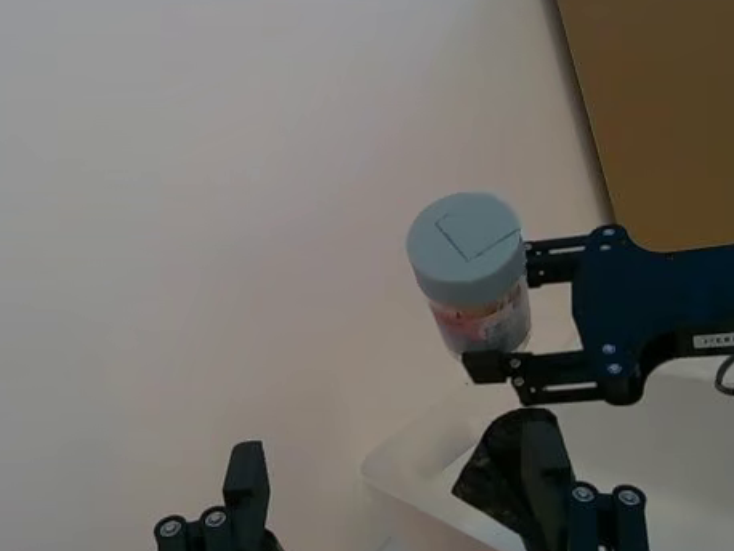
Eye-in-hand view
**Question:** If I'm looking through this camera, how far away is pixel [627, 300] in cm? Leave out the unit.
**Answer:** 28.3

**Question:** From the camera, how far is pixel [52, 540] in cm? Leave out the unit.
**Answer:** 39.2

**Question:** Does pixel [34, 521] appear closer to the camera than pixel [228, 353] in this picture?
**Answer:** Yep.

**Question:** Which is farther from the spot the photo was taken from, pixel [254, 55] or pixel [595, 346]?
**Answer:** pixel [254, 55]

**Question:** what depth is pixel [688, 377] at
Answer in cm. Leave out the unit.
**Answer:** 45.9

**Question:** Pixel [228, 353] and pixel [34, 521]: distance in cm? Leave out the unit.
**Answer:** 16.4

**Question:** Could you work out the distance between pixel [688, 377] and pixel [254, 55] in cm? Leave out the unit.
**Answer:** 41.5

